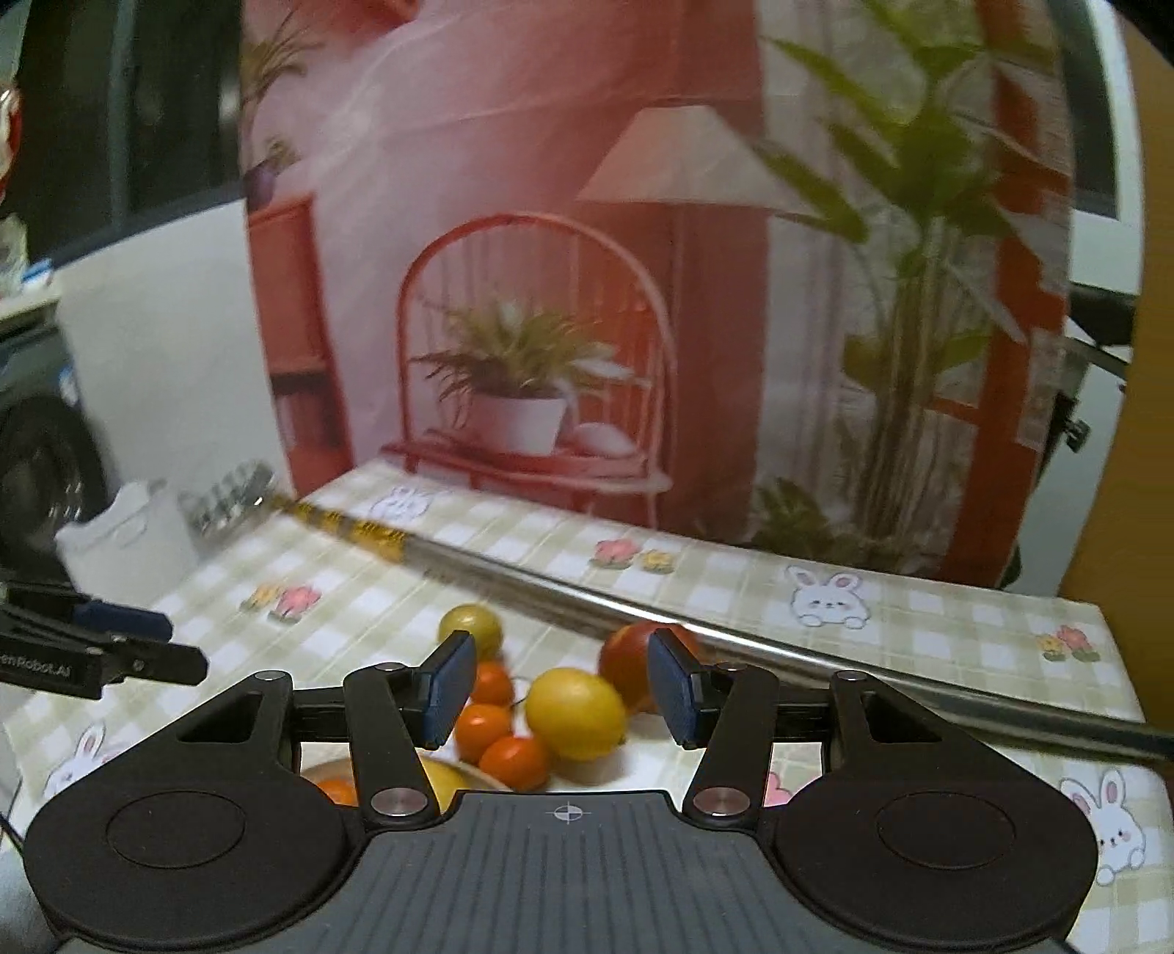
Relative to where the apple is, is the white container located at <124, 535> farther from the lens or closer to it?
farther
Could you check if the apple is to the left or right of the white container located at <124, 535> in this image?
right
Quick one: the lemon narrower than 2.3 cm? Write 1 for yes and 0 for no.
0
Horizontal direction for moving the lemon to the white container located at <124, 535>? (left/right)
left
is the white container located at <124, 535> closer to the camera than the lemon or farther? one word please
farther
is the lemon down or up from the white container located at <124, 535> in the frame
down
